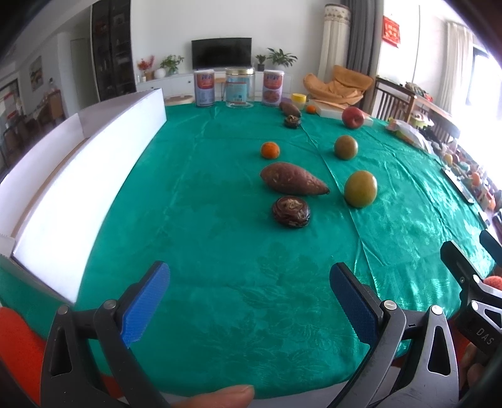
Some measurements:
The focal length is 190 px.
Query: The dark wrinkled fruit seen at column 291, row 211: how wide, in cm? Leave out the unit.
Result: 4.3
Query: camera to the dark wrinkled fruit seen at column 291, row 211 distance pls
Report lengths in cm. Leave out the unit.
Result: 20.8
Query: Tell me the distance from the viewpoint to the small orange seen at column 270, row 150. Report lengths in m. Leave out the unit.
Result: 0.310
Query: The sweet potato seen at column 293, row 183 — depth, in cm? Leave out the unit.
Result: 23.6
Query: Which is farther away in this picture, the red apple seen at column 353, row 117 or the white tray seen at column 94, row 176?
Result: red apple
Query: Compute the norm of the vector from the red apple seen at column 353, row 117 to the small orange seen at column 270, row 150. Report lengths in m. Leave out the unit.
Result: 0.329
